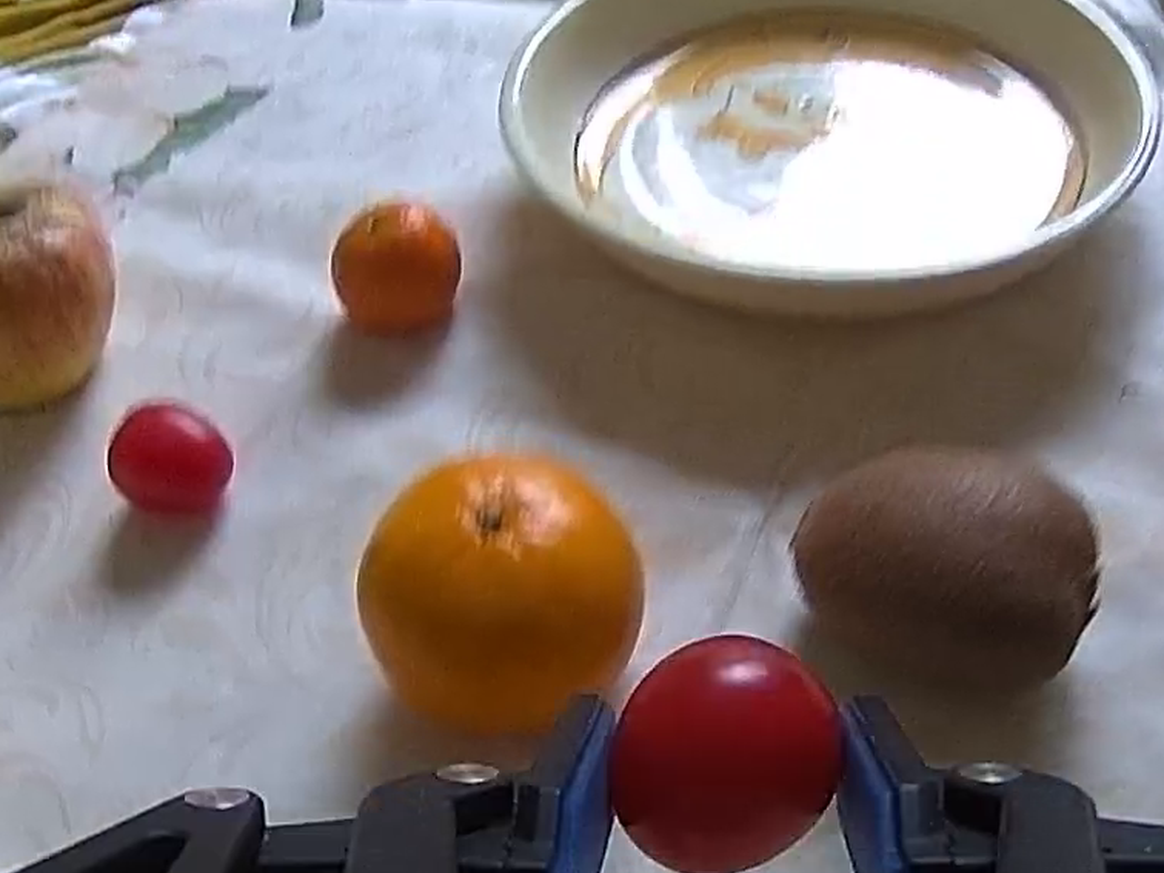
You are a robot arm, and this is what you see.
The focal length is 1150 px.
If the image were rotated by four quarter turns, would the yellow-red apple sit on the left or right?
left
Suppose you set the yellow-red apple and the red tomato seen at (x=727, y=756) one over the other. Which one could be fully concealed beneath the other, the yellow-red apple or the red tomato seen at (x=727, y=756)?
the red tomato
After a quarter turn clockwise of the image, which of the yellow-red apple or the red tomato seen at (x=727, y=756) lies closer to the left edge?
the red tomato
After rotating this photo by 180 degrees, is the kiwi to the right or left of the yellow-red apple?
left
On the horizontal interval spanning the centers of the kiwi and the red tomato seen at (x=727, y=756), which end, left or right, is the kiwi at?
right
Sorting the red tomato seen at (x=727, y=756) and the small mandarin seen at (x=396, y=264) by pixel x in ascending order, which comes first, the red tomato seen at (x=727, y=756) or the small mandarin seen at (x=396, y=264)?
the small mandarin
